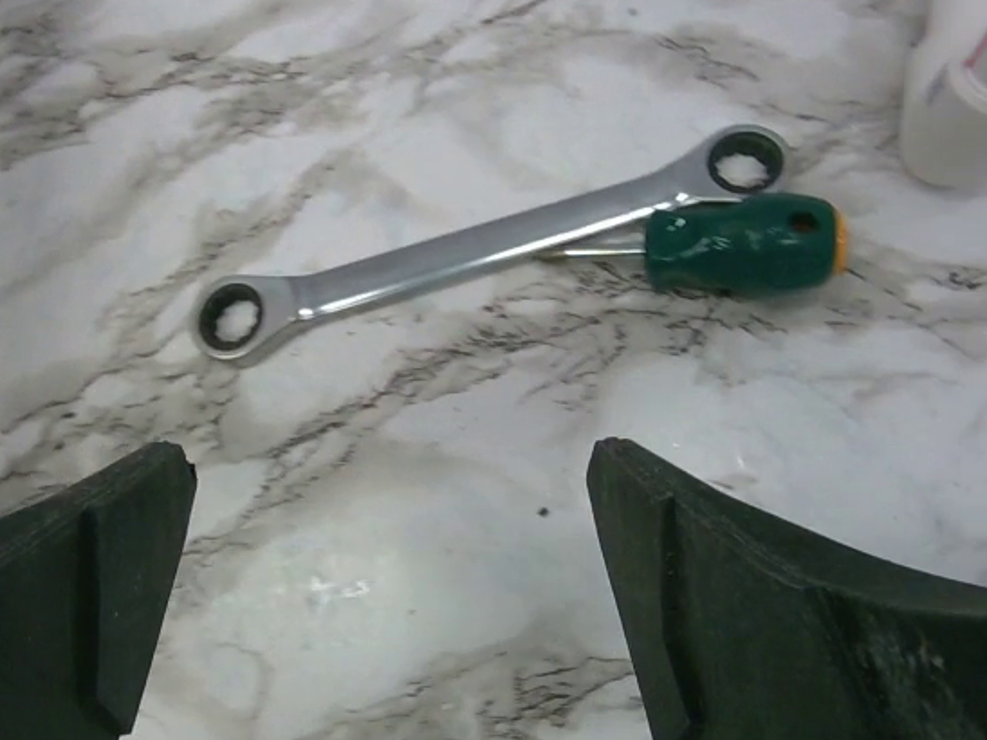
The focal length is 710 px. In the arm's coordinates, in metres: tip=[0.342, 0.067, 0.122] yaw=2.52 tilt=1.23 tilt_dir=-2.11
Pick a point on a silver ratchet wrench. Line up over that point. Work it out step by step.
Silver ratchet wrench: pixel (282, 304)
Where the gripper would land: (469, 525)
Error right in the picture ~ -0.068 m
Error up in the picture ~ 0.085 m
Picture right, in the arm's axes = (cos(yaw), sin(yaw)) = (cos(2.52), sin(2.52)) = (-0.813, 0.582)
Picture up, in the arm's axes = (-sin(yaw), cos(yaw)) = (-0.582, -0.813)
Move = error right * picture right + error up * picture up = -0.068 * (-0.813, 0.582) + 0.085 * (-0.582, -0.813) = (0.006, -0.109) m
Target = tip + move = (0.342, 0.067) + (0.006, -0.109) = (0.348, -0.042) m
Length of the move = sqrt(0.006**2 + (-0.109)**2) = 0.109 m
Lined up already (within 0.02 m)? 0.109 >= 0.02, so no
